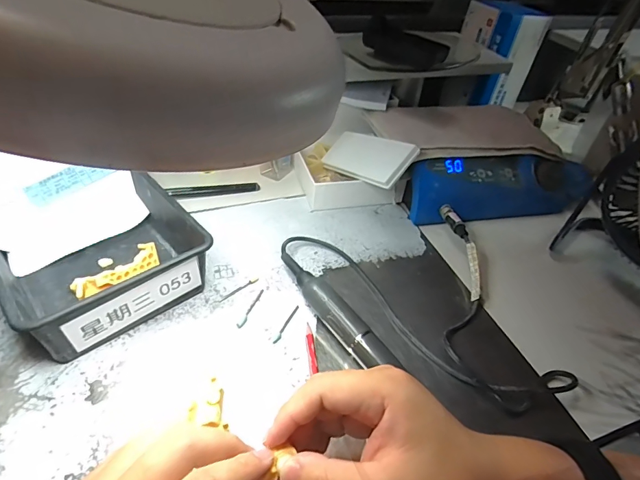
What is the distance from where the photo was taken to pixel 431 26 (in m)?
1.634

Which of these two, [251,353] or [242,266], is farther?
[242,266]

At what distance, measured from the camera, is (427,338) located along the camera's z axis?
0.372m

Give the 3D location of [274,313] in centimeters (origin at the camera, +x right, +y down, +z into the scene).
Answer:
(-4.4, 7.0, 38.1)

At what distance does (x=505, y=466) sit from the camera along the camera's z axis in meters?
0.223

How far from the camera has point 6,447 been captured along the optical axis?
0.281 metres

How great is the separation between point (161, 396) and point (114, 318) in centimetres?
7.6

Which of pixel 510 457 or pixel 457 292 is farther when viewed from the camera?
pixel 457 292

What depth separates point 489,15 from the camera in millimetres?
608

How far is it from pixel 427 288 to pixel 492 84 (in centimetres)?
41.5

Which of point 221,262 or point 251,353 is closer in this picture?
point 251,353

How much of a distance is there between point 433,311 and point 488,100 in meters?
0.445

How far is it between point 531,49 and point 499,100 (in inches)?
3.43

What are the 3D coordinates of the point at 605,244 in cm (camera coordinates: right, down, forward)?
(36.0, 0.6, 50.4)

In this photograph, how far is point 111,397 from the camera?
12.24 inches

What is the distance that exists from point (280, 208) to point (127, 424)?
0.292 metres

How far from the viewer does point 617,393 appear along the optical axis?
449 mm

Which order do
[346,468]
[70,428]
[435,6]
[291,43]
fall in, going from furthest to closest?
1. [435,6]
2. [70,428]
3. [346,468]
4. [291,43]

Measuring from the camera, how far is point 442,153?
1.599 feet

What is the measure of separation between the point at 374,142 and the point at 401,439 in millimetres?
366

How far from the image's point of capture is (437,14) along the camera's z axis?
1.591 metres

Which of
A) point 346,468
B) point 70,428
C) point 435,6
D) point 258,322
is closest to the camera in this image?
point 346,468

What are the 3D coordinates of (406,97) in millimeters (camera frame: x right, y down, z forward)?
(136, -224, 629)
